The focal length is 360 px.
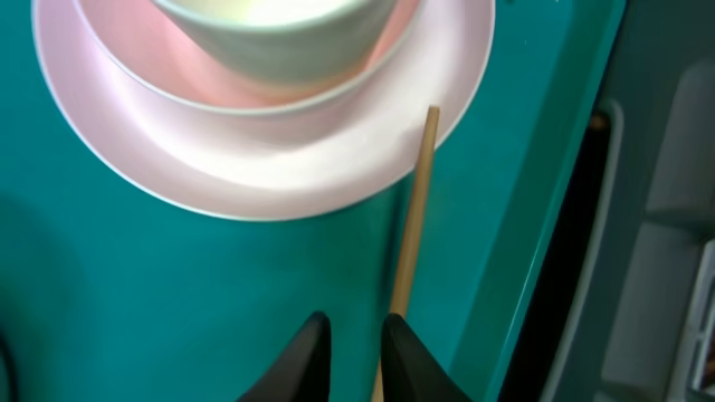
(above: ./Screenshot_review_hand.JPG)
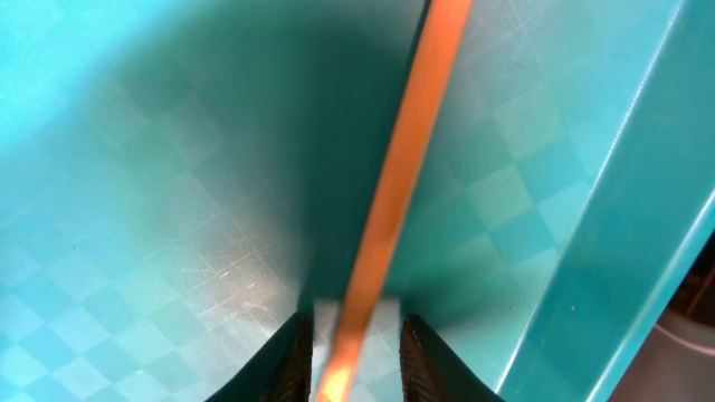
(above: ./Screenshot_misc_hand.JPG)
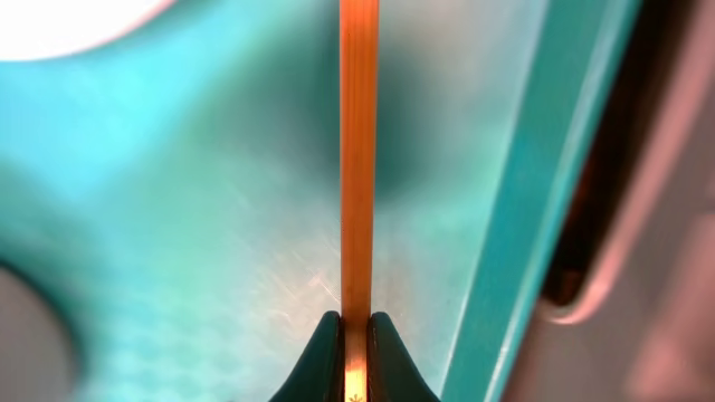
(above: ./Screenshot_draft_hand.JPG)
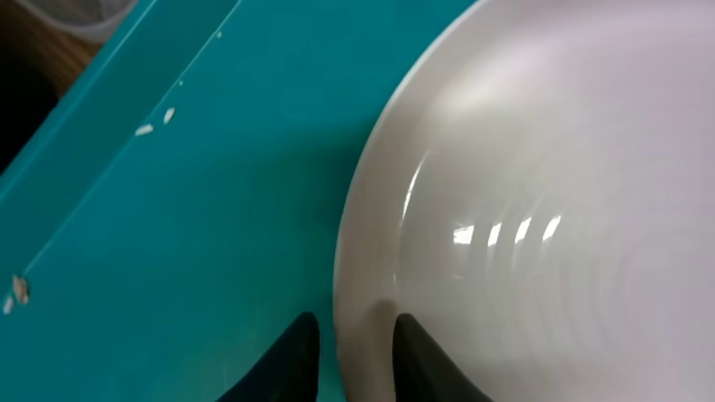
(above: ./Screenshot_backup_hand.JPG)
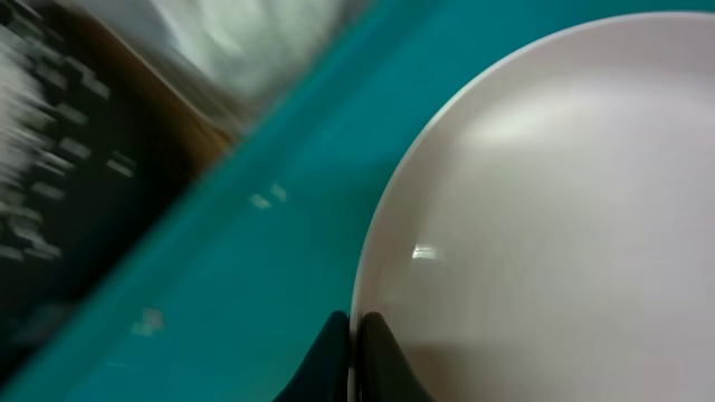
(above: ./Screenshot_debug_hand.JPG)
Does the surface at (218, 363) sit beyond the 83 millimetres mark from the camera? Yes.
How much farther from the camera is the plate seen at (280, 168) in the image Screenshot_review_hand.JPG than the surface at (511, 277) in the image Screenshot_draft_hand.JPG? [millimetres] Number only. 25
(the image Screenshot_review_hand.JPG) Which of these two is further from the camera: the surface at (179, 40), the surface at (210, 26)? surface at (179, 40)
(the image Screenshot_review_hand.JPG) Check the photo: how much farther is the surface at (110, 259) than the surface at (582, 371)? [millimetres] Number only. 42
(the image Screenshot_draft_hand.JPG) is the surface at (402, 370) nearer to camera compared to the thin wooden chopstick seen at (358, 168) Yes.
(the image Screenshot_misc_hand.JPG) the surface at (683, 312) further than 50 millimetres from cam Yes.
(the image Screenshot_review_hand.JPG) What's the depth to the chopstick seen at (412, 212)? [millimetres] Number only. 135
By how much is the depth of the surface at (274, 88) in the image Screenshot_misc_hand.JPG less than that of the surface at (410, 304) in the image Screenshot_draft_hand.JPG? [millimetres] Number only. 66
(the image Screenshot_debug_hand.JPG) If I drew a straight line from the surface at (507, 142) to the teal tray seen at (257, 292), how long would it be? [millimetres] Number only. 112
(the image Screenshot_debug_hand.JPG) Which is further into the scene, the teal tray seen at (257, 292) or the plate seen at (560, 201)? teal tray
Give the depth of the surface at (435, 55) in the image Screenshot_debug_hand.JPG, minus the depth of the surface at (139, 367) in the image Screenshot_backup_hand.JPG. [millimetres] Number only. 33
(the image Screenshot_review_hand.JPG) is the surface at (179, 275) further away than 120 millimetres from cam Yes.
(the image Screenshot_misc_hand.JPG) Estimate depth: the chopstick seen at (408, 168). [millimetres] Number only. 80
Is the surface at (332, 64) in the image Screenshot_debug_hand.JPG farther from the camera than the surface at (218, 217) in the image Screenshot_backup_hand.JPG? Yes.
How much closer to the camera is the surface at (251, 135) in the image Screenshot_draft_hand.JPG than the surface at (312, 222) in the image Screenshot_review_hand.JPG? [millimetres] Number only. 31
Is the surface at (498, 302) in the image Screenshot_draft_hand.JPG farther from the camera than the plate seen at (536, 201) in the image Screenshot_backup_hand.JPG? Yes.
